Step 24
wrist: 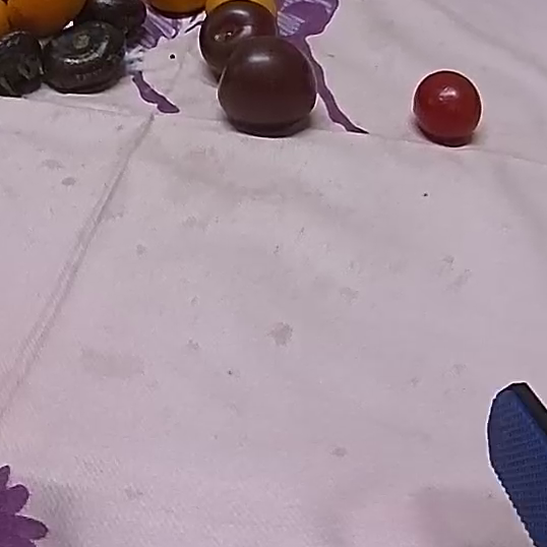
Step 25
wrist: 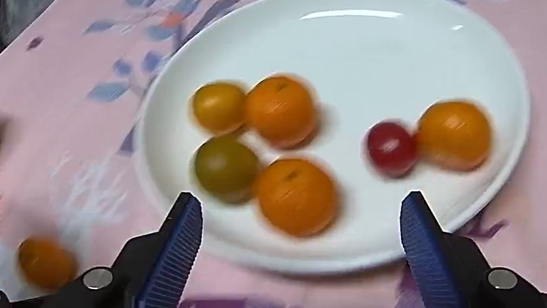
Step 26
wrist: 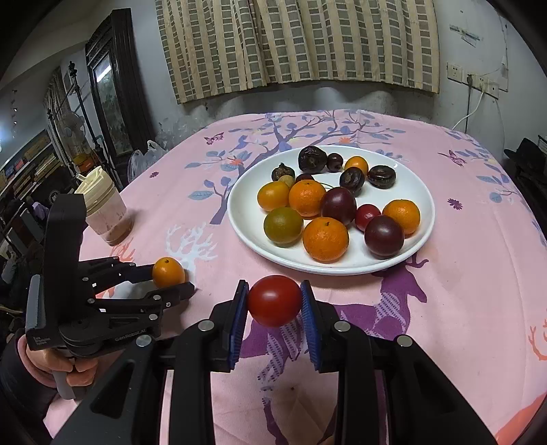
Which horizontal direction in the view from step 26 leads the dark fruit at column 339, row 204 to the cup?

left

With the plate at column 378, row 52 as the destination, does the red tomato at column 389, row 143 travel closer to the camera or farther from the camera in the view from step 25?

farther

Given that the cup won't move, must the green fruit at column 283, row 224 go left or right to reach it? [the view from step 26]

left

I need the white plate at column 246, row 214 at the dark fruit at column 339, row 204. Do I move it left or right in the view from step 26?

right

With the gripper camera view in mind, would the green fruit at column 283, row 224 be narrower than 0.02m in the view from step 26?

No

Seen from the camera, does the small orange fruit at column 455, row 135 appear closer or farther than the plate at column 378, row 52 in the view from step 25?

closer

